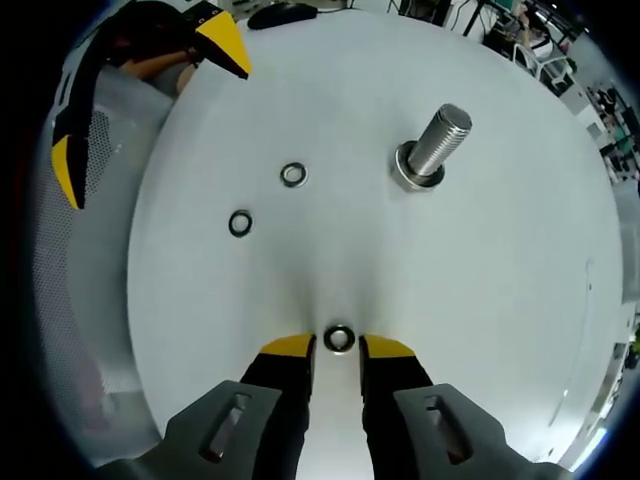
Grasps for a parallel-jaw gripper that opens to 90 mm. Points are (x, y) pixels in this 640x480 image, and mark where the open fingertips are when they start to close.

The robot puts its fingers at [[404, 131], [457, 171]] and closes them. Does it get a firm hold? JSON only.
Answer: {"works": true}

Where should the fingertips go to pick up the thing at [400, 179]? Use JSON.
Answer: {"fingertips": [[402, 129], [459, 173]]}

